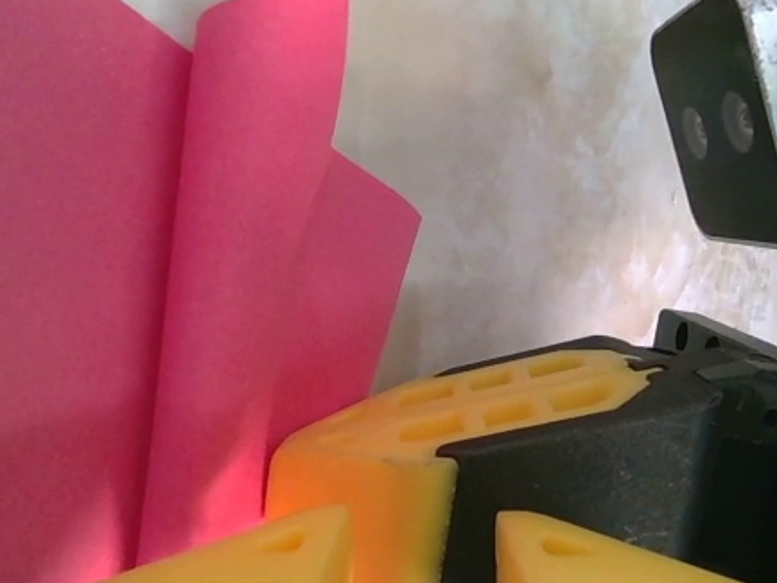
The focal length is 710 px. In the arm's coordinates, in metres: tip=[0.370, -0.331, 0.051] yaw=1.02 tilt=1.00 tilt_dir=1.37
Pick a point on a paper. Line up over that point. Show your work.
Paper: pixel (20, 103)
Where the gripper would land: (423, 541)
Error right in the picture ≈ -0.029 m
Error up in the picture ≈ 0.056 m
Picture right, in the arm's axes = (cos(yaw), sin(yaw)) = (cos(1.02), sin(1.02)) = (0.523, 0.852)
Picture up, in the arm's axes = (-sin(yaw), cos(yaw)) = (-0.852, 0.523)
Move = error right × picture right + error up × picture up = -0.029 × (0.523, 0.852) + 0.056 × (-0.852, 0.523) = (-0.063, 0.005) m
Target = tip + move = (0.370, -0.331) + (-0.063, 0.005) = (0.307, -0.326) m
Length of the move = √((-0.063)² + 0.005²) = 0.063 m
Lined up already (within 0.02 m)? 0.063 ≥ 0.02, so no
